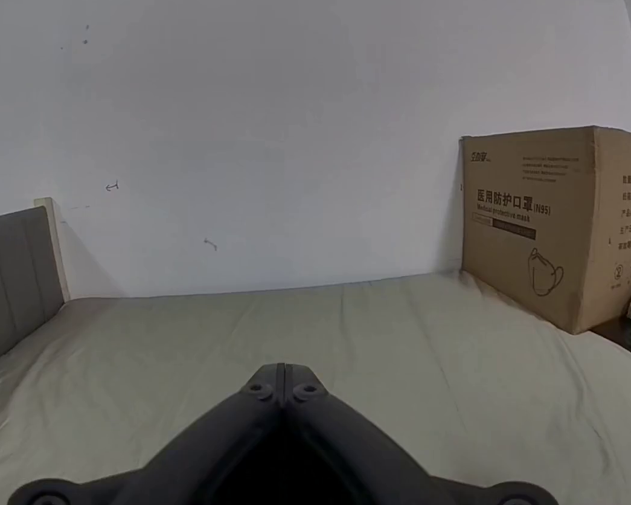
Depth estimate for pixel <432, 109>, please.
Answer: 111.9 cm
Compare pixel <337, 194> with pixel <136, 346>: which one is closer to the camera?
Answer: pixel <136, 346>
Check whether the distance from the camera to pixel <524, 108> exceeds 300 cm.
Answer: no
Camera-wise, pixel <35, 422> or pixel <424, 74>, which is closer?
Answer: pixel <35, 422>
Report the depth value at pixel <158, 394>.
Answer: 59.2 cm
need distance pixel <424, 74> to pixel <432, 109>
Answer: 13.1 cm
